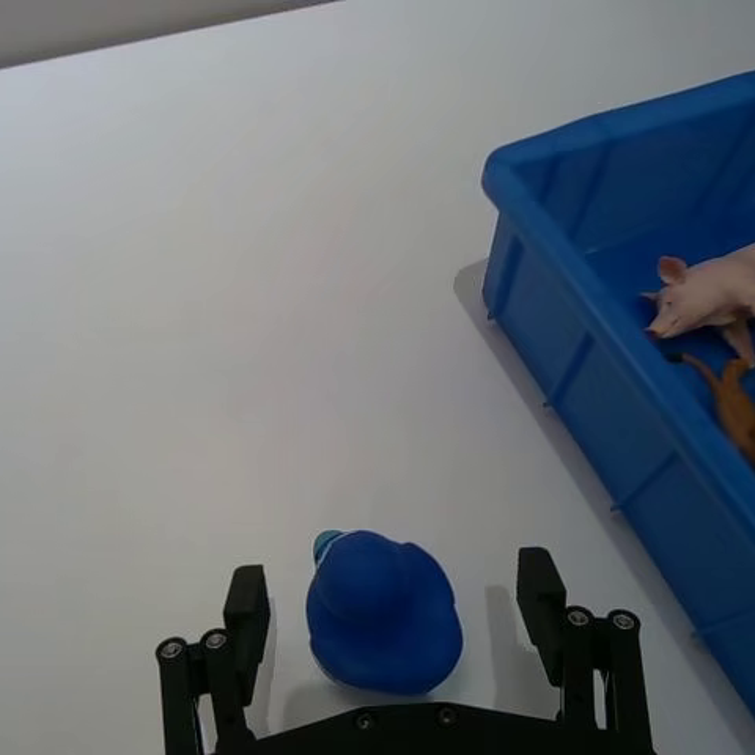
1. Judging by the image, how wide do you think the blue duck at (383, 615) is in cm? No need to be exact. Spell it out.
five centimetres
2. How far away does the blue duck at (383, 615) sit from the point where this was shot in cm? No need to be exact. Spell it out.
sixteen centimetres
